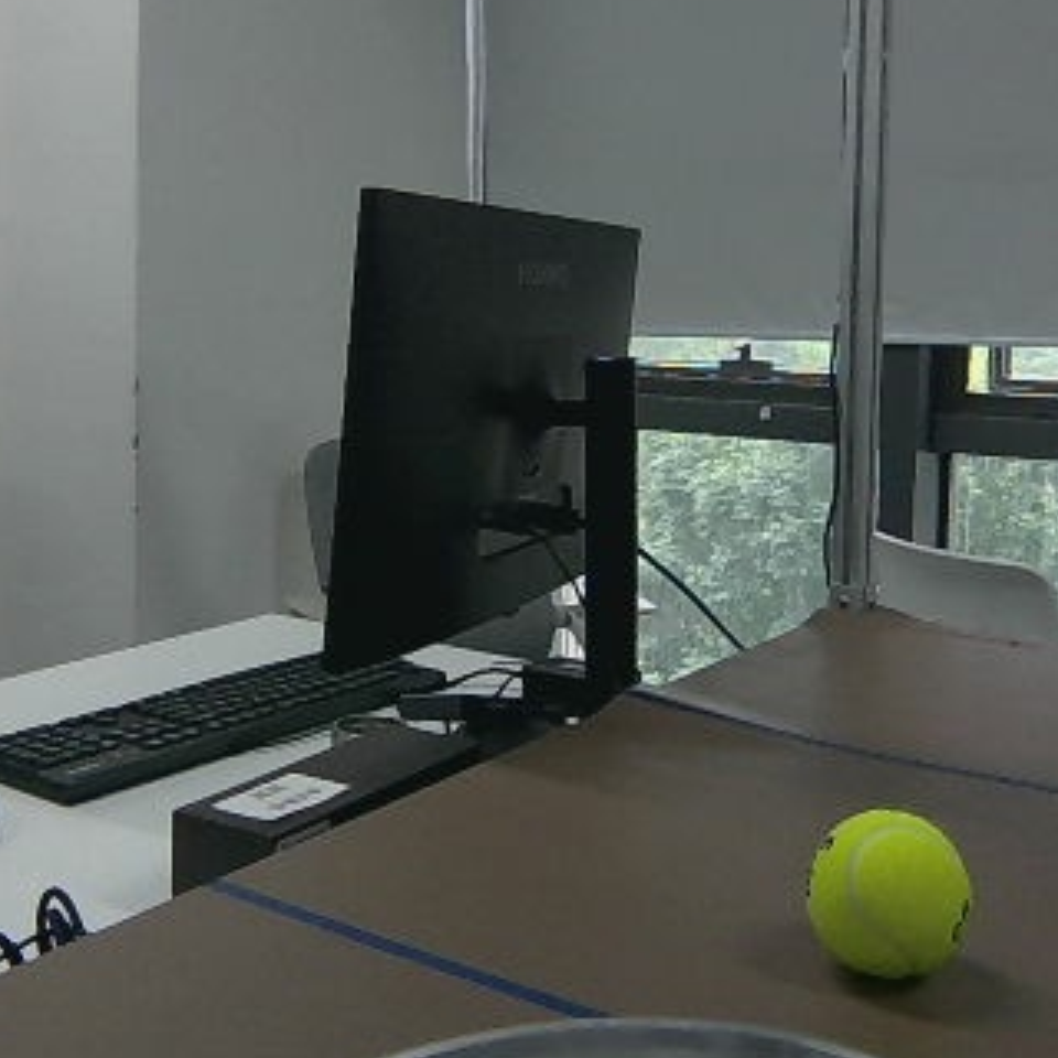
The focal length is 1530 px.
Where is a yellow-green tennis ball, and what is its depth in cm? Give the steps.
Position in the image: (884, 874)
Edges: (889, 811), (889, 976)
Size in pixels = 976 − 811 = 165 px
Real size ≈ 6.6 cm
Distance from the camera = focal length × real size ÷ size in pixels = 1530 × 6.6 ÷ 165 = 61.2 cm
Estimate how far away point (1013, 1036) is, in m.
0.600
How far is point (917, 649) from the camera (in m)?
1.225
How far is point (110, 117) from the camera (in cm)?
235.8
